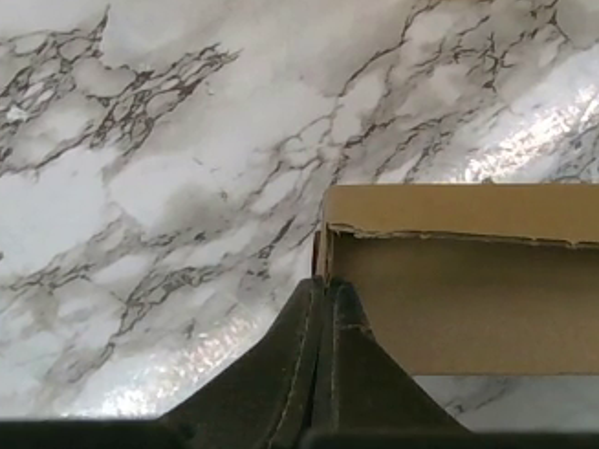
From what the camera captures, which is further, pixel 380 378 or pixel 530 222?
pixel 530 222

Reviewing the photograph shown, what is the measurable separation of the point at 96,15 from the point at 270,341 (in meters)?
0.237

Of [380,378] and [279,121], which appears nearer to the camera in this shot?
[380,378]

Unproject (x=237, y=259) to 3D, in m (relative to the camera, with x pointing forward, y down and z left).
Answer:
(0.287, 0.014, 0.024)

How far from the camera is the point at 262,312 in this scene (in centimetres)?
28.3

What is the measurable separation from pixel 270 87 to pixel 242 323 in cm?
9.7

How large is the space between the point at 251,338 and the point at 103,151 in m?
0.096

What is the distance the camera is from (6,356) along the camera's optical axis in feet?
0.928

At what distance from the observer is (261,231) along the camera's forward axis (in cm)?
28.8

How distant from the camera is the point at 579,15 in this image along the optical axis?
30.0 cm

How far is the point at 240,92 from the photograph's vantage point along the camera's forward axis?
0.298 metres

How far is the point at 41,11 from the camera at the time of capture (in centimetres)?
30.6

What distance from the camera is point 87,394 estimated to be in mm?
280

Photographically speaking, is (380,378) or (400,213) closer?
(380,378)

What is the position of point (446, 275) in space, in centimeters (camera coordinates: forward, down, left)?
(15.7, 1.1, -3.3)

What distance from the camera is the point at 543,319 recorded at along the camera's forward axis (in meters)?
0.158

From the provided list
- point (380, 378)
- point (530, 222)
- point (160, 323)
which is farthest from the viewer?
point (160, 323)

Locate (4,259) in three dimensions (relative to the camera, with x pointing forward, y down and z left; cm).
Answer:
(28.9, 1.3, 11.4)

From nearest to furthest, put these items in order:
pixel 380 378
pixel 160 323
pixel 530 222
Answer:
1. pixel 380 378
2. pixel 530 222
3. pixel 160 323

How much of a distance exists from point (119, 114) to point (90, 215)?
43 millimetres

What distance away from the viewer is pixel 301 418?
82 millimetres

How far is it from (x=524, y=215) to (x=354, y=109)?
159 millimetres

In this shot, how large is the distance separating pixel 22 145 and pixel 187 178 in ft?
0.222
